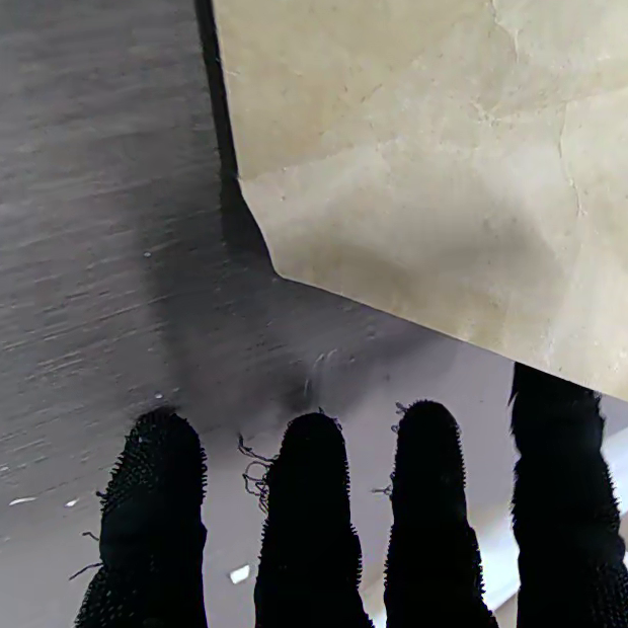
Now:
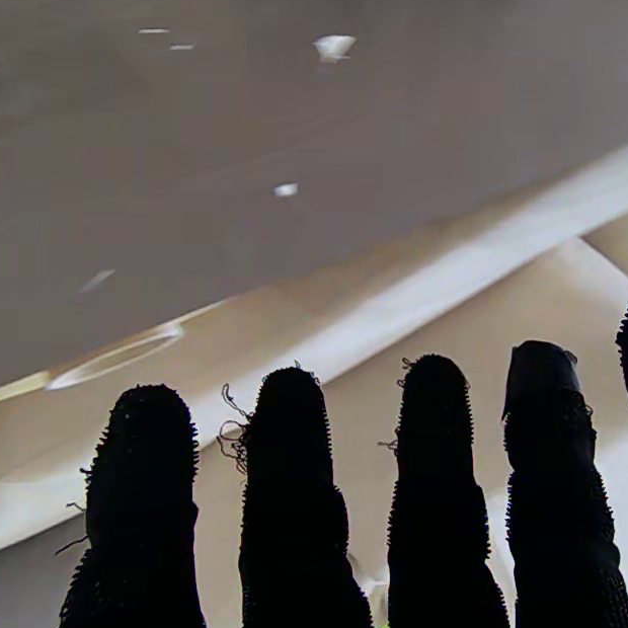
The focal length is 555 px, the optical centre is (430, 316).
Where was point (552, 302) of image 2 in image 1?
hidden
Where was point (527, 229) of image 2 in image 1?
hidden
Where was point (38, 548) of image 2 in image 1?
out of view
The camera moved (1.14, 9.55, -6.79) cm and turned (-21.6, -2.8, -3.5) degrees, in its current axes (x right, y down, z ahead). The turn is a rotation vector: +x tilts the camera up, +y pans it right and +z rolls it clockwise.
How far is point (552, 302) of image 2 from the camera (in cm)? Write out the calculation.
Same point in image 1: hidden, so can't triangulate
Depth by eye ~ 60.1 cm
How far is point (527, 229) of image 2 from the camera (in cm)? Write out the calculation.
Same point in image 1: hidden, so can't triangulate
Depth by eye ~ 61.8 cm
